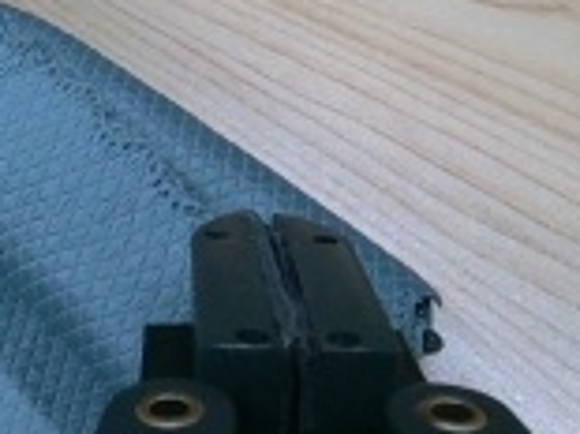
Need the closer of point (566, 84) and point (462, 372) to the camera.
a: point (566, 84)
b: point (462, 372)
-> b: point (462, 372)
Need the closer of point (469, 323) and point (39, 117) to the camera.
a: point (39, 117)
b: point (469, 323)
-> a: point (39, 117)
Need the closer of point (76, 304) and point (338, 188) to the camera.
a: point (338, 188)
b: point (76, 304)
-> b: point (76, 304)
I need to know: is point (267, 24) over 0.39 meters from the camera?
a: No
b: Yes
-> a: No
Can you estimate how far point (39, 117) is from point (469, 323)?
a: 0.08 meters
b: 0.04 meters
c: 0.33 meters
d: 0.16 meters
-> a: 0.08 meters
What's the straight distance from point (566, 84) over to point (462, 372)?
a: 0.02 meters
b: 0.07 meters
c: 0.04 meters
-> b: 0.07 meters
